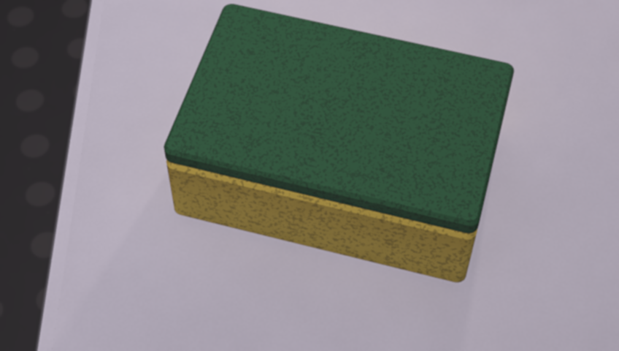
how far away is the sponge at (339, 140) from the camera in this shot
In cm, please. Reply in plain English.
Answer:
Along the camera's viewing axis, the sponge at (339, 140) is 31.3 centimeters out.
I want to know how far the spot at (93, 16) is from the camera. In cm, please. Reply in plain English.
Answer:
Relative to the camera, the spot at (93, 16) sits at a depth of 38.3 centimeters.
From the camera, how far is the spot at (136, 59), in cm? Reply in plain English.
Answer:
The distance from the camera to the spot at (136, 59) is 37.3 centimeters.
